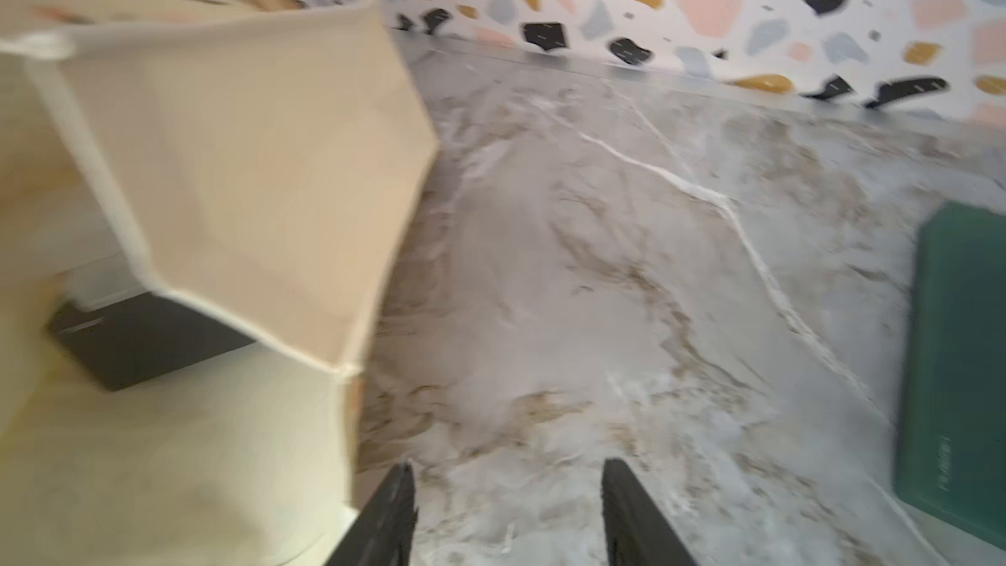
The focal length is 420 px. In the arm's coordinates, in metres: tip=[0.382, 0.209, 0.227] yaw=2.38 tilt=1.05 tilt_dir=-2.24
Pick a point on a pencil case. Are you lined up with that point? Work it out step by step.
Pencil case: pixel (994, 378)
Where the gripper would land if lowered vertically: (562, 520)
Error right in the image ≈ 0.258 m
Error up in the image ≈ 0.066 m
Image right, in the arm's axes = (cos(yaw), sin(yaw)) = (cos(2.38), sin(2.38)) = (-0.724, 0.690)
Image up, in the arm's axes = (-sin(yaw), cos(yaw)) = (-0.690, -0.724)
Move = error right · image right + error up · image up = 0.258 · (-0.724, 0.690) + 0.066 · (-0.690, -0.724) = (-0.232, 0.130) m
Goal = tip + move = (0.382, 0.209) + (-0.232, 0.130) = (0.150, 0.339) m
Distance to move = √((-0.232)² + 0.130²) = 0.266 m
Lined up (within 0.02 m)? 0.266 ≥ 0.02, so no
